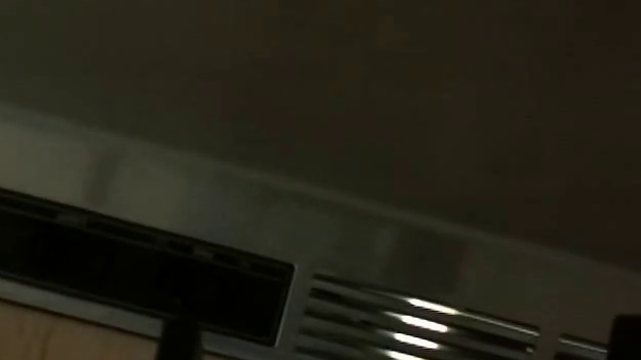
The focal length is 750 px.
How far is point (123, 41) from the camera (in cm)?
20.5
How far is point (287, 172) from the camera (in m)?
0.255
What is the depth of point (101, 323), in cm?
26.1
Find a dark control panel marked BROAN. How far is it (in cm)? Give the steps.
Location: (78, 248)
Edges: (69, 294), (90, 211)
Size in pixels = √((90 − 69)² + (294 − 211)²) = 86 px
Actual size ≈ 2.9 cm
Distance = focal length × actual size / size in pixels = 750 × 2.9 / 86 = 25.3 cm
